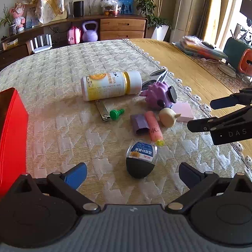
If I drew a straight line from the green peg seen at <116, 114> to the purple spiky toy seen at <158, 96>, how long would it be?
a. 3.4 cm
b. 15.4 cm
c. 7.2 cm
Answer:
c
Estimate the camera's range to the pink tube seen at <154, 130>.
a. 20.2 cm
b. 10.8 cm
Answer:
a
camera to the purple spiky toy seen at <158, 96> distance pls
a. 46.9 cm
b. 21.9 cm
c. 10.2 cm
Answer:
b
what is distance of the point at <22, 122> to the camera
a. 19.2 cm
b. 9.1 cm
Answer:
a
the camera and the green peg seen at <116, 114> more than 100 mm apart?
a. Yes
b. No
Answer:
a
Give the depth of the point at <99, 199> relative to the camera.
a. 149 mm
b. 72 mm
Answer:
a
